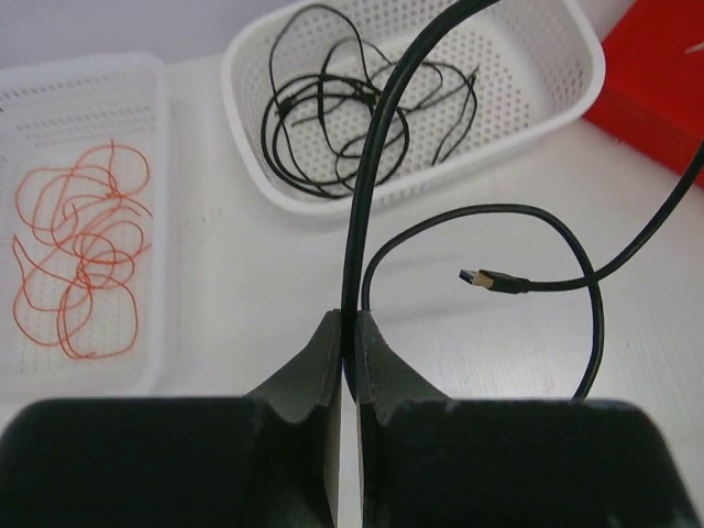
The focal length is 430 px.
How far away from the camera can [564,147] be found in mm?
473

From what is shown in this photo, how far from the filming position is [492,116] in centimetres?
48.9

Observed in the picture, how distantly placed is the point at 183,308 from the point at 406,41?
0.411m

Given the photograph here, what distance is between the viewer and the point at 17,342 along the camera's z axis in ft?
1.548

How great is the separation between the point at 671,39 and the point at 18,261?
0.794 metres

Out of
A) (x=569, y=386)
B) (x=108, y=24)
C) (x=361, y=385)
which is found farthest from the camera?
(x=108, y=24)

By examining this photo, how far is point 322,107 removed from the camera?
510 millimetres

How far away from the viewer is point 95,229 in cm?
49.7

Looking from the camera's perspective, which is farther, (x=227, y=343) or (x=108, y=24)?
(x=108, y=24)

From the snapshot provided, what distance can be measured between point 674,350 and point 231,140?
524mm

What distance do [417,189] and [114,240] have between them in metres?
0.347

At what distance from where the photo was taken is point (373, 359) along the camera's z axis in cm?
9.9

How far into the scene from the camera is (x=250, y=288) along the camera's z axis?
46.9 cm

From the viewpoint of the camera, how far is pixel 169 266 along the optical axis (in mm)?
413

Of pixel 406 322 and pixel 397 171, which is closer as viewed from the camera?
pixel 406 322

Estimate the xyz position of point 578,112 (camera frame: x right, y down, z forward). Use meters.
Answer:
(0.204, -0.144, 0.390)

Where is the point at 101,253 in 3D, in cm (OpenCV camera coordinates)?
(-28.9, -2.0, 48.8)

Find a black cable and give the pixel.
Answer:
[376,132]
